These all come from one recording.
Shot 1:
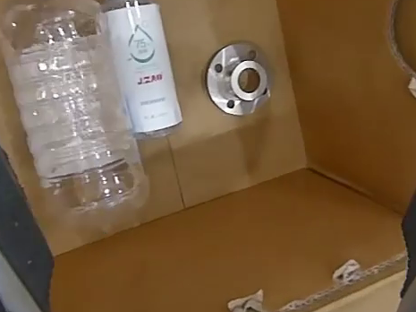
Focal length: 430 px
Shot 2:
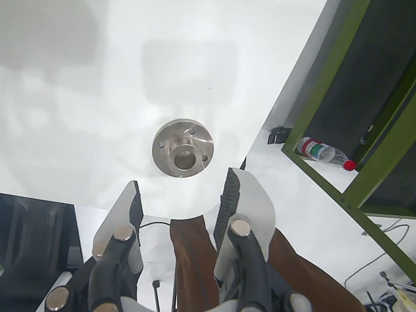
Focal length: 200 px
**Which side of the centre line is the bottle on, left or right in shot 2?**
right

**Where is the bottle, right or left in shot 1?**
left

